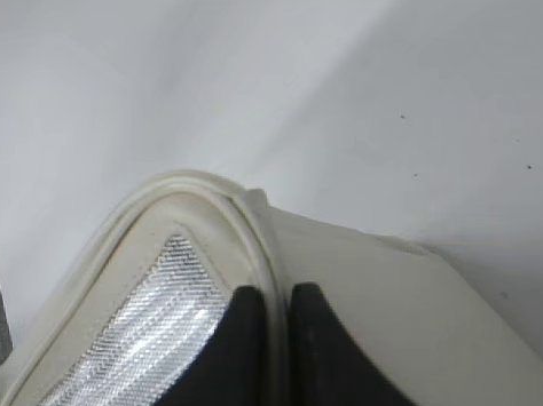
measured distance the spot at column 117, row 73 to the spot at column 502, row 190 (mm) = 307
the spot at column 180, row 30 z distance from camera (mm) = 399
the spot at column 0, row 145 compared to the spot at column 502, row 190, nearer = spot at column 502, row 190
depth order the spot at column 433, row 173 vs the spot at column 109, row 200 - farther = spot at column 109, row 200
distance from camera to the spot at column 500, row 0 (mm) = 262
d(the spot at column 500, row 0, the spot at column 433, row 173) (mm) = 85
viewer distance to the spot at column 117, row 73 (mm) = 442
